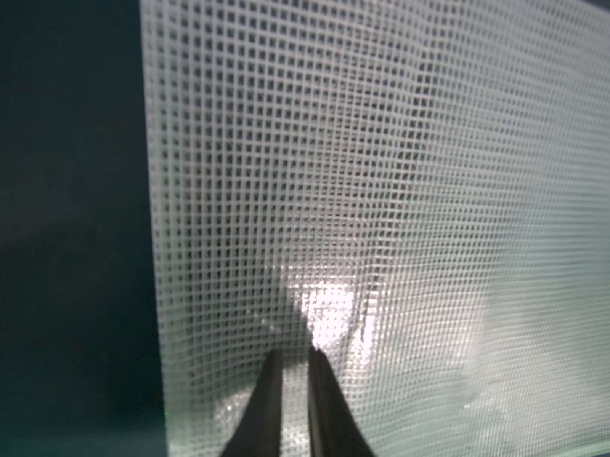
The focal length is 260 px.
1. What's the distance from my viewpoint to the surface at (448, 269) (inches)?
approx. 4.2 inches
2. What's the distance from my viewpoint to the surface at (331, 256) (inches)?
approx. 3.4 inches
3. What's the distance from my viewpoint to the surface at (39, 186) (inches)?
approx. 2.5 inches
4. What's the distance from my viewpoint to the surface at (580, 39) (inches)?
approx. 3.8 inches
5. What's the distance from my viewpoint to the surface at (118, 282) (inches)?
approx. 2.8 inches
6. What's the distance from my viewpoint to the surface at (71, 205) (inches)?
approx. 2.6 inches
